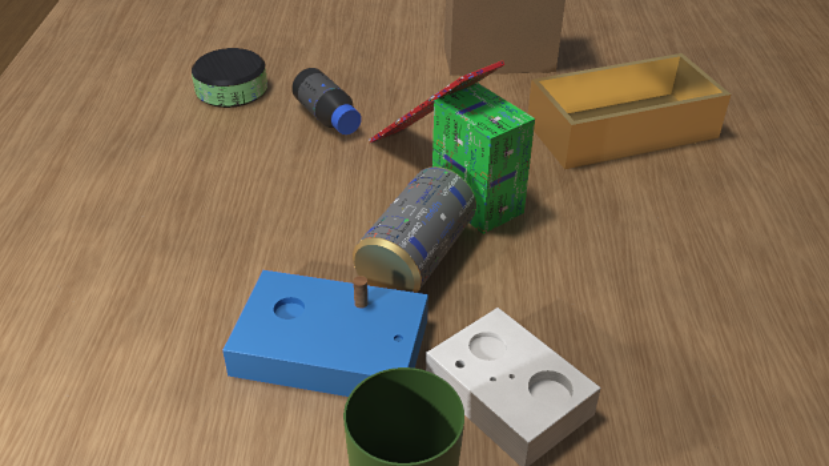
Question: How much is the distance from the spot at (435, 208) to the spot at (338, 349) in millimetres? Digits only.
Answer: 159

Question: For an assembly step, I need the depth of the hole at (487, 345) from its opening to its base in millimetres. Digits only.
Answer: 5

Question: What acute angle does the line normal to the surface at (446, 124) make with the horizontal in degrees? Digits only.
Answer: 0

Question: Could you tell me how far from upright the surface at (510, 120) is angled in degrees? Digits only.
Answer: 89

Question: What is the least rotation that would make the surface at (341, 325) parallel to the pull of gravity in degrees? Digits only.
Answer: 90

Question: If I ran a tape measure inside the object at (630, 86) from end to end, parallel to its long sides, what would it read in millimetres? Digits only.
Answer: 175

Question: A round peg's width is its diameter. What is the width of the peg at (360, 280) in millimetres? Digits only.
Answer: 11

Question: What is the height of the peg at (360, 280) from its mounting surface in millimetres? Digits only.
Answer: 25

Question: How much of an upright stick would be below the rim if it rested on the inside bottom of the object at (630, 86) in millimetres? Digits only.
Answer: 49

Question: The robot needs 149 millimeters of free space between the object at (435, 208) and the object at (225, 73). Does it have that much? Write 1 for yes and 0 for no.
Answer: 1

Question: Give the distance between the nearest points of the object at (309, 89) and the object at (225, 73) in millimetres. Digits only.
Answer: 42

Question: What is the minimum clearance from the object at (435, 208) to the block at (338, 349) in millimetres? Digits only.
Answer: 8

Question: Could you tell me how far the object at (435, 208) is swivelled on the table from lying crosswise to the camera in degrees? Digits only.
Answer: 63

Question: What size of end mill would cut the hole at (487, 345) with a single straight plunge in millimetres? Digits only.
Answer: 30

